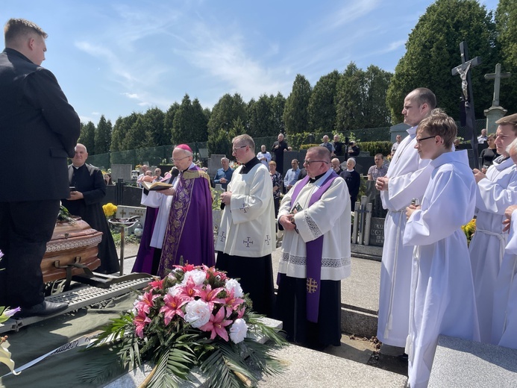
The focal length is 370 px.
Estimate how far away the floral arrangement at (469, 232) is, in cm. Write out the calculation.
Edge pixels: (475, 218), (467, 244)
Actual span ≈ 39.7 cm
Apparent span = √((475 − 467)² + (244 − 218)²) = 27 px
Distance from the camera = focal length × actual span / apparent span = 370 × 39.7 / 27 = 544.0 cm
